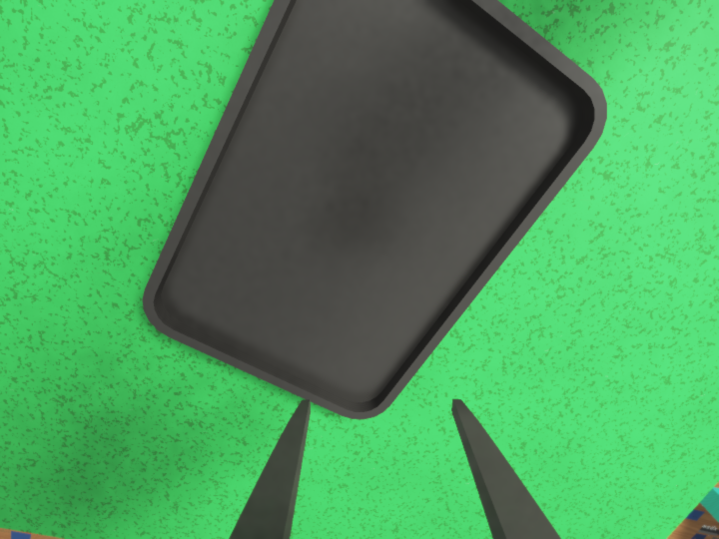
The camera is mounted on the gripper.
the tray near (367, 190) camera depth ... 24.6 centimeters
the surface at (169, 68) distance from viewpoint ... 21.9 centimeters
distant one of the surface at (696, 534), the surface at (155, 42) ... the surface at (696, 534)
